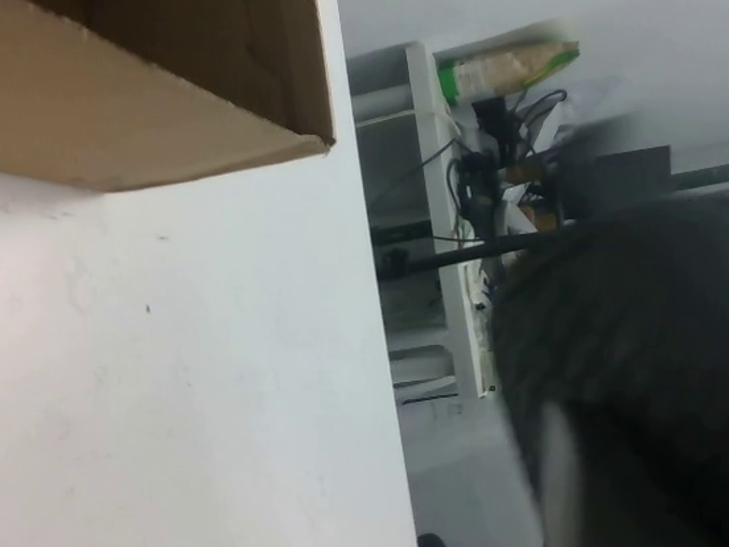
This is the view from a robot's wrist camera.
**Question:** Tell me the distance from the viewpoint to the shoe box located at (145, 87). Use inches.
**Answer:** 9.9 inches.

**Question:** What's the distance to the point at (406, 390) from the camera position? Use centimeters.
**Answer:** 132.8 centimeters.

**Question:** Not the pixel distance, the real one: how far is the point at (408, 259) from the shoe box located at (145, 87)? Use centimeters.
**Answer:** 73.6 centimeters.

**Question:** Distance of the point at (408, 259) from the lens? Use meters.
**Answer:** 0.977 meters.

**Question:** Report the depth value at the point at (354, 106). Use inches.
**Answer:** 51.1 inches.

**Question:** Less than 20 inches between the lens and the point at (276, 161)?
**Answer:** Yes.

